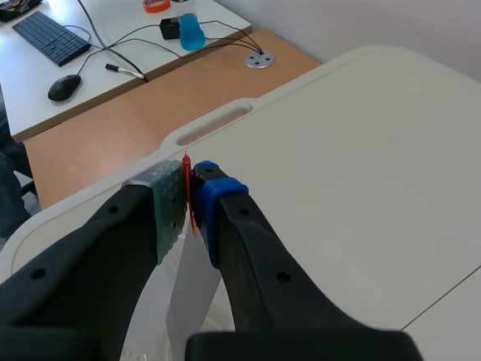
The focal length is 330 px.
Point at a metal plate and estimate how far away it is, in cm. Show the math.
Position in the image: (257, 60)
Edge pixels: (245, 59), (274, 59)
Span in the image = 274 - 245 = 29 px
Physical span ~ 7.0 cm
Distance = focal length * physical span / span in the image = 330 * 7.0 / 29 = 79.7 cm
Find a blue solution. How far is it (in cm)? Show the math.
Position in the image: (192, 36)
Edge pixels: (186, 14), (195, 49)
Span in the image = sqrt((195 - 186)**2 + (49 - 14)**2) = 36 px
Physical span ~ 9.0 cm
Distance = focal length * physical span / span in the image = 330 * 9.0 / 36 = 82.5 cm
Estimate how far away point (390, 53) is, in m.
0.42
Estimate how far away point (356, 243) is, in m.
0.28
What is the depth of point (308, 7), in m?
0.71
